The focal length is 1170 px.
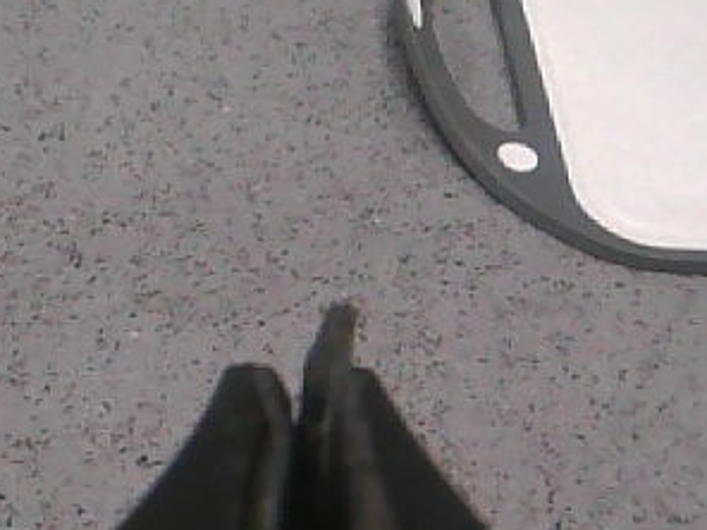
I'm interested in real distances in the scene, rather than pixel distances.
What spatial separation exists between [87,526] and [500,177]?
0.192m

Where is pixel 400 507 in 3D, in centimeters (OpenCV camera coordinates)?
(0.4, 1.9, 9.2)

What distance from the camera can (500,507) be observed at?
0.343 metres

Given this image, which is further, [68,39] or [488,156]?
[68,39]

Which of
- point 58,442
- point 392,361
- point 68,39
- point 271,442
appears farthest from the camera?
point 68,39

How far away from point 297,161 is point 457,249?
6.9cm

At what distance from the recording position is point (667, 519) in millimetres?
346

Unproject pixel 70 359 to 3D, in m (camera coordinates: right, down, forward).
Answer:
(-0.086, 0.029, 0.357)

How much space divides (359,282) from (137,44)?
0.149 metres

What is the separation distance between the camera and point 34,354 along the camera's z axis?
356 millimetres

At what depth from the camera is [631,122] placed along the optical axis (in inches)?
18.04

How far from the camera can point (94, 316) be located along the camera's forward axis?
0.369m

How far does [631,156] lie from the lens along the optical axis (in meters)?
0.443

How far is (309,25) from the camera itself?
487 millimetres

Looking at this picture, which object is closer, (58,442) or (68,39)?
(58,442)

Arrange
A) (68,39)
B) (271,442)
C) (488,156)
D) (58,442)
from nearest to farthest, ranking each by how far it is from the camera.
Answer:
(271,442)
(58,442)
(488,156)
(68,39)

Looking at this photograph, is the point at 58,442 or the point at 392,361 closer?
the point at 58,442

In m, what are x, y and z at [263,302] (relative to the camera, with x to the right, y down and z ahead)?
(-0.029, 0.012, 0.382)

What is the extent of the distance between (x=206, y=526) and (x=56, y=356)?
281mm

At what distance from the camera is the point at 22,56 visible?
17.72 inches

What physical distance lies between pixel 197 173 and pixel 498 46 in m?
0.150

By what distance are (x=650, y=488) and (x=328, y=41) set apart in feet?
0.739

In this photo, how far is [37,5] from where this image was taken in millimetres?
474
